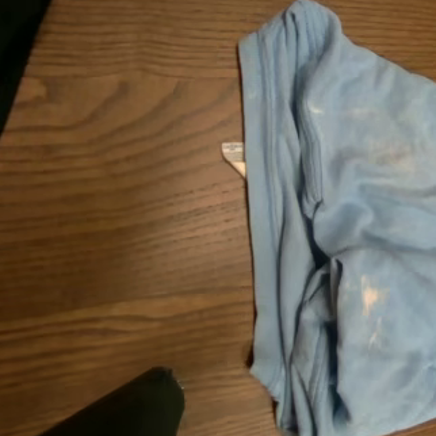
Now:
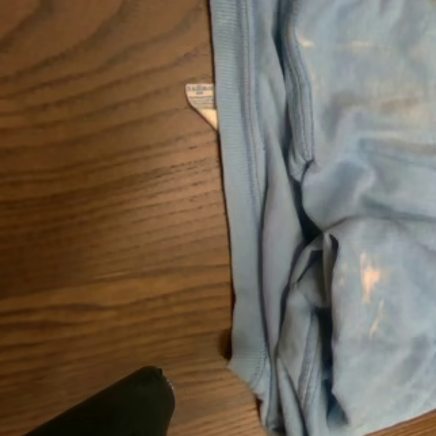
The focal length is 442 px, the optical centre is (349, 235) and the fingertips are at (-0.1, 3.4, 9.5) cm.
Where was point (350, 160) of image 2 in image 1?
[352, 201]
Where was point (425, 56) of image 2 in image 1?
[412, 119]
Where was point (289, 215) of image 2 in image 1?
[302, 245]
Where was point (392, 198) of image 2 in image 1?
[388, 232]
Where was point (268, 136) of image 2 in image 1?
[285, 182]
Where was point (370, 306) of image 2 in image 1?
[369, 321]
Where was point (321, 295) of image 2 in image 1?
[329, 311]
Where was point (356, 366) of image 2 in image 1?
[357, 369]
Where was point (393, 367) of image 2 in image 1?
[390, 375]
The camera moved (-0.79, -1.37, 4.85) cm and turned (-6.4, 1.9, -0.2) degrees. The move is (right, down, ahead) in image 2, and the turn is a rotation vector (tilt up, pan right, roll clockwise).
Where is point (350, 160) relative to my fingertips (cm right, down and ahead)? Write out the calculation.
Match in image 1: (352, 201)
Lens distortion: small, but the parallax is too slight for a reliable depth
Depth by eye ≈ 22.5 cm
Right of the camera = (x − centre x) × depth ÷ focal length = (350 − 349) × 22.5 ÷ 442 = 0.1 cm
Down from the camera = (y − centre y) × depth ÷ focal length = (160 − 235) × 22.5 ÷ 442 = -3.8 cm
From the fingertips = (right, down, depth) − fingertips = (0.1, -3.8, 22.5) − (-0.1, 3.4, 9.5) = (0.2, -7.2, 13.0) cm
Between the fingers? no
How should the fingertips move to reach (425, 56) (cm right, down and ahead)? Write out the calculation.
Match in image 1: (412, 119)
Lens distortion: small
With the camera's turn undone = (412, 119) rotated by (6.4, -1.9, 0.2) degrees = (400, 65)
Disparity in x = 400 − 425 = -25 px
Pixels from centre = 400 − 349 = 51 px
Depth = (focal length × move right − pixels from centre × move ahead) ÷ disparity = (442 × (-0.79) − 51 × 4.85) ÷ (-25) = (-349.18 − 247.35) ÷ (-25) = -596.53 ÷ (-25) = 23.9 cm
Right of the camera = (x − centre x) × depth ÷ focal length = (425 − 349) × 23.9 ÷ 442 = 4.1 cm
Down from the camera = (y − centre y) × depth ÷ focal length = (56 − 235) × 23.9 ÷ 442 = -9.7 cm
From the fingertips = (right, down, depth) − fingertips = (4.1, -9.7, 23.9) − (-0.1, 3.4, 9.5) = (4.2, -13.1, 14.4) cm
Between the fingers? no
